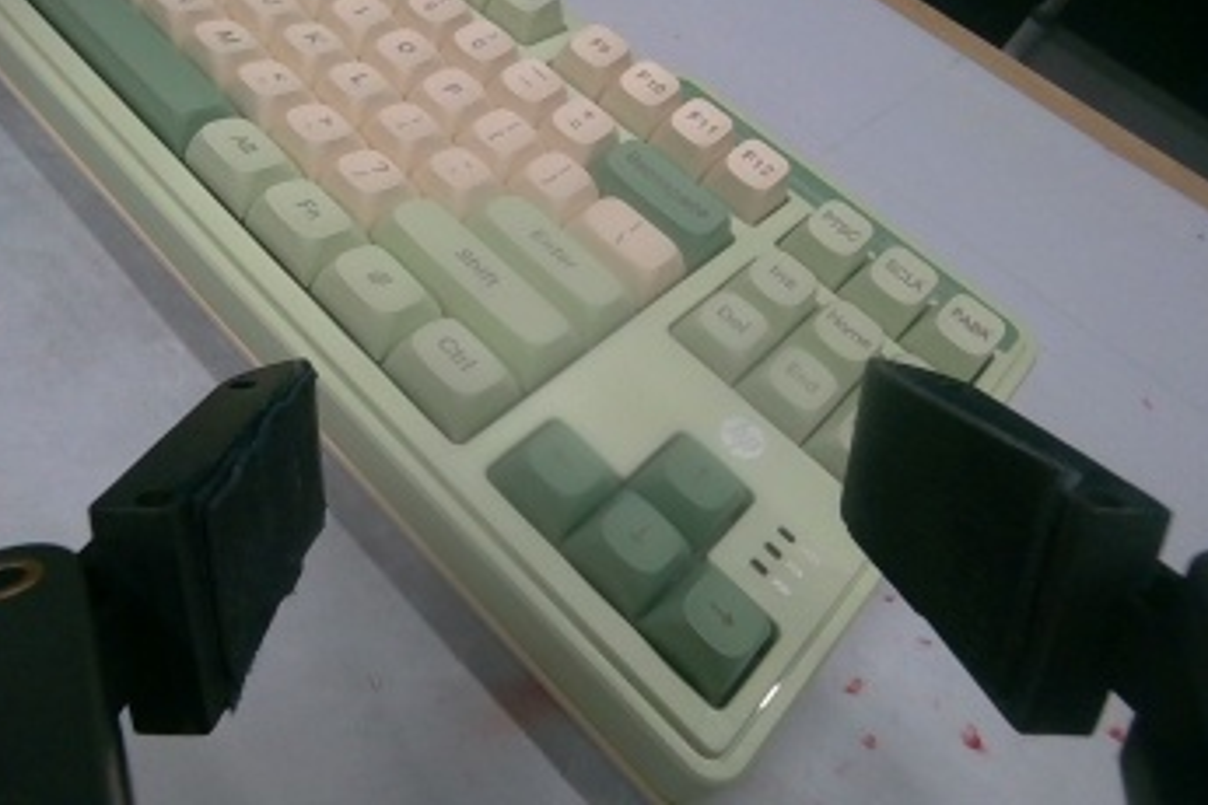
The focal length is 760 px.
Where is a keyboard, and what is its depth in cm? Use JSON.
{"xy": [467, 211], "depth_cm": 17.4}
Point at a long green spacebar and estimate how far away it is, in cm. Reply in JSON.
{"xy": [106, 26], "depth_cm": 18.1}
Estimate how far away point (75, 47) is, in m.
0.18
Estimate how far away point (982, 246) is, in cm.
27.7
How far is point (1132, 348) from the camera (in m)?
0.26
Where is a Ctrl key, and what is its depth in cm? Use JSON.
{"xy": [446, 369], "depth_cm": 14.6}
